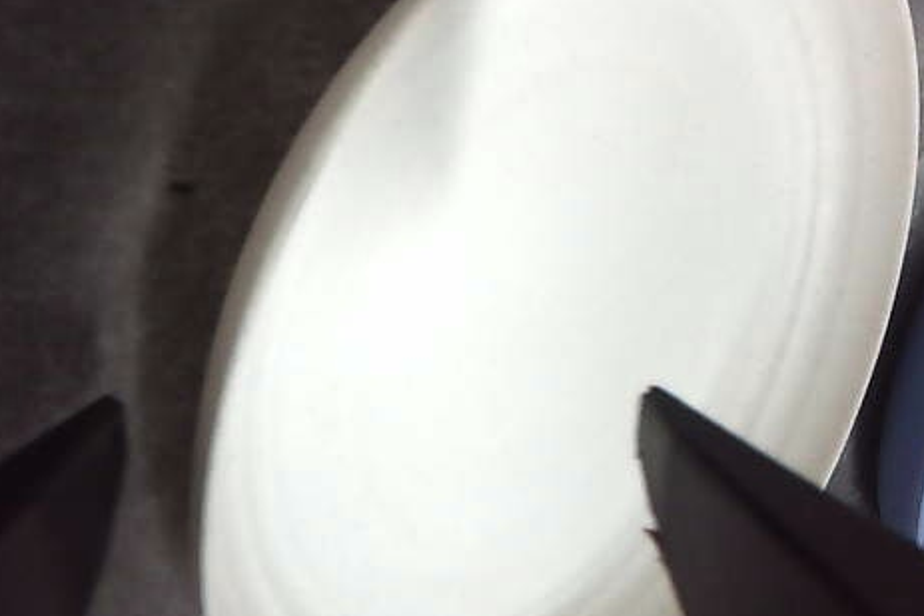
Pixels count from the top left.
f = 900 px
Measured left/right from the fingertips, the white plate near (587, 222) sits 4.3cm right.
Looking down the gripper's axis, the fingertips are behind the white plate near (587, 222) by 7.7cm.
